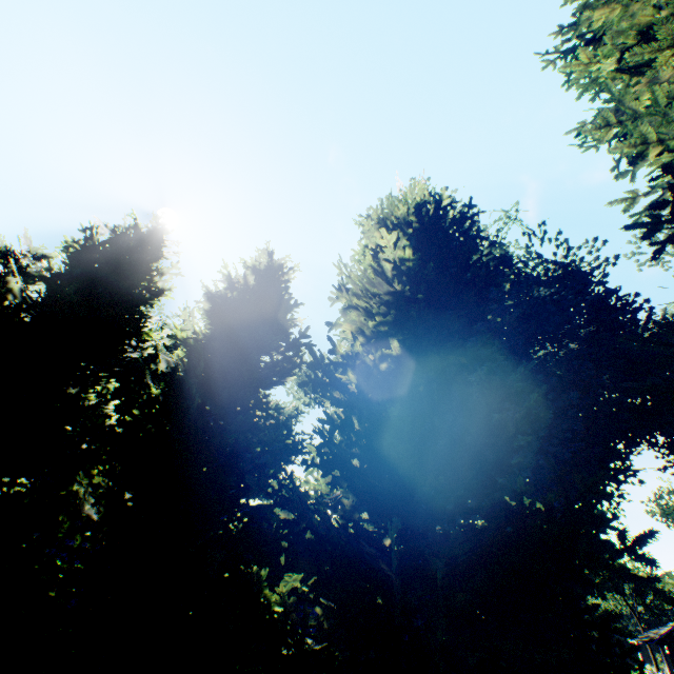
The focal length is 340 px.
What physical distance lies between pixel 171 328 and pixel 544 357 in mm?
28193

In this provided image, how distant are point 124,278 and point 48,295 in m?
1.98

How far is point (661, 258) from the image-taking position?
26.7m

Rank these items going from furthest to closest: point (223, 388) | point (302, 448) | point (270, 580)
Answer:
point (302, 448) → point (270, 580) → point (223, 388)

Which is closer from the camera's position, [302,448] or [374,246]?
[374,246]

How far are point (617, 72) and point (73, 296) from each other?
16.1 meters

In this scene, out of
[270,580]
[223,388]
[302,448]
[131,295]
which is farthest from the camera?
[302,448]

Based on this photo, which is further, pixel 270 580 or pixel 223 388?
pixel 270 580

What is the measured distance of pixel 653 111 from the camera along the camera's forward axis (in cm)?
620

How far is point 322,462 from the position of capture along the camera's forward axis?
6691mm

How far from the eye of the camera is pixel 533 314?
63.3ft

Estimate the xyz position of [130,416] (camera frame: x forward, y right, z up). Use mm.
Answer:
(6703, -4116, -1582)

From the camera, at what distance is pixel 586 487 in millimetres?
4582

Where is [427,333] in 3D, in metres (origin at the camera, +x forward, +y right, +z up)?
(7.28, 1.94, 0.08)

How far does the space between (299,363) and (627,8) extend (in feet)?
39.4

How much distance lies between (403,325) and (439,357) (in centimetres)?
174

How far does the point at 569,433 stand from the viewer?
48.3 ft

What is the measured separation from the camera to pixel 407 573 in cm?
437

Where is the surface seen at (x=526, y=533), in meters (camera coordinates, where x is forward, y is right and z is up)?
(4.60, 2.58, -2.68)

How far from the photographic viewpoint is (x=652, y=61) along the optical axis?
8.27 metres

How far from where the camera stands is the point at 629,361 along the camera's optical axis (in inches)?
833

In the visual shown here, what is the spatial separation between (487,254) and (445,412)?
14.9 ft

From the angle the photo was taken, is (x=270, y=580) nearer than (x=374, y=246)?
No
